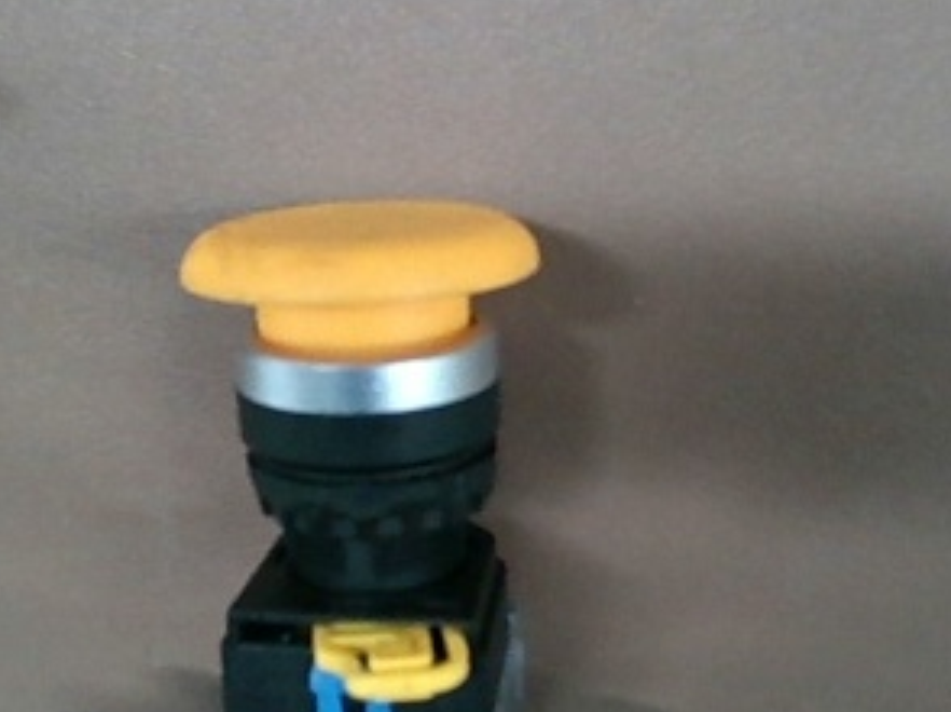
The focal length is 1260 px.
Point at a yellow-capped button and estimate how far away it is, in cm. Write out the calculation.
Location: (347, 279)
Endpoints: (182, 281), (512, 281)
Size in the image = 512 − 182 = 330 px
Physical size ≈ 3.4 cm
Depth = focal length × physical size / size in the image = 1260 × 3.4 / 330 = 13.0 cm
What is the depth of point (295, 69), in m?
0.15
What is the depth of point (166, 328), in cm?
16.2
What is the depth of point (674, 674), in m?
0.16
